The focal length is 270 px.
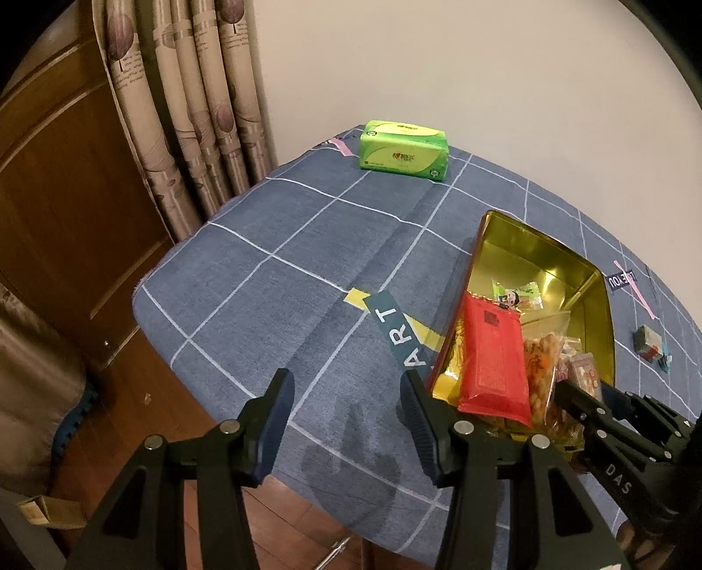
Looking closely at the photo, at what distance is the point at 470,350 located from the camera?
0.558 ft

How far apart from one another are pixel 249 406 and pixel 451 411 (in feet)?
0.229

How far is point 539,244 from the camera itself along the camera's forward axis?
254 mm

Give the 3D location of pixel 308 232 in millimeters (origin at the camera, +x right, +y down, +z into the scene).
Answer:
(-44, -82, 304)

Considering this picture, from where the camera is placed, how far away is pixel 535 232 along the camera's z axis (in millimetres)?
248

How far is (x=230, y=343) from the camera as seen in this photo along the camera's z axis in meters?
0.225

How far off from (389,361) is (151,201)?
75.8cm

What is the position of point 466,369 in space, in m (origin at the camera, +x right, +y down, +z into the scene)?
(0.080, 0.045, 0.163)

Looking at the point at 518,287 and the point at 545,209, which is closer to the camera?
the point at 518,287

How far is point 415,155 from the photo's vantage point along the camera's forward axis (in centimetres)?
34.6

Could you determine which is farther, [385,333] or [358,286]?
[358,286]

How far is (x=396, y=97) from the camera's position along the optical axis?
448mm

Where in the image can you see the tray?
[601, 303]

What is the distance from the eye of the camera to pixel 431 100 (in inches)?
16.26

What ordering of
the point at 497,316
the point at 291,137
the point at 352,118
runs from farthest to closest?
1. the point at 291,137
2. the point at 352,118
3. the point at 497,316

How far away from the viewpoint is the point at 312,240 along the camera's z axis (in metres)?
0.297

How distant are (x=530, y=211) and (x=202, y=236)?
0.492 metres

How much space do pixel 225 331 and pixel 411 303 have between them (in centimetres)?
17.5
